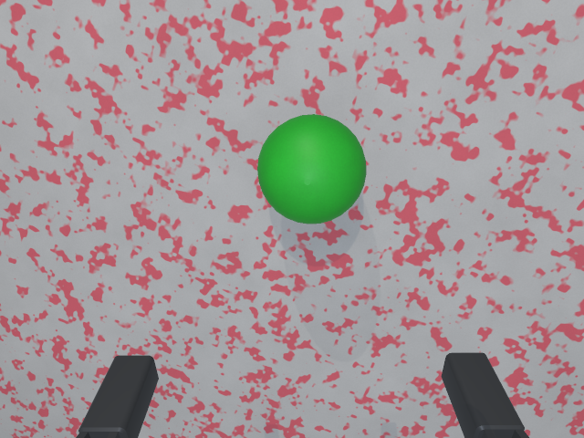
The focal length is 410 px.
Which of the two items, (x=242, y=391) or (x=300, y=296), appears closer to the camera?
(x=300, y=296)

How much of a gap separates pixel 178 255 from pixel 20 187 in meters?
0.113

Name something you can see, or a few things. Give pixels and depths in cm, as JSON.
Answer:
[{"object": "ball", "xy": [311, 169], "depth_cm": 18.6}]

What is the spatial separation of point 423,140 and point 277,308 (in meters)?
0.141

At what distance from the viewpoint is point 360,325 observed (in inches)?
10.70

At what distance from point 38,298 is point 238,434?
179 mm

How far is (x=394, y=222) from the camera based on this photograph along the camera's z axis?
0.248 m

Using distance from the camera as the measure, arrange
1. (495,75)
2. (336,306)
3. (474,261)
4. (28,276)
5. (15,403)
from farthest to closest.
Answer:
(15,403) > (28,276) > (336,306) > (474,261) > (495,75)

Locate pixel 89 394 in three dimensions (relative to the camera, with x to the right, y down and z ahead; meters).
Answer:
(-0.157, 0.137, 0.318)

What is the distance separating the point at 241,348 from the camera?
28.8 centimetres

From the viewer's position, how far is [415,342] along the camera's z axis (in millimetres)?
271

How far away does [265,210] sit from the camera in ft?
0.835

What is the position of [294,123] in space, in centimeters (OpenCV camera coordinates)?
(0.1, -4.6, 19.7)

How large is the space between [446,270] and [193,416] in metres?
0.217

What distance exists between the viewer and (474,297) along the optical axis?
25.7 centimetres

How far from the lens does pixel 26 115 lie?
0.253m

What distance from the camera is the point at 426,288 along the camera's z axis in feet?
0.848

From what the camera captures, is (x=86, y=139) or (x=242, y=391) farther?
(x=242, y=391)
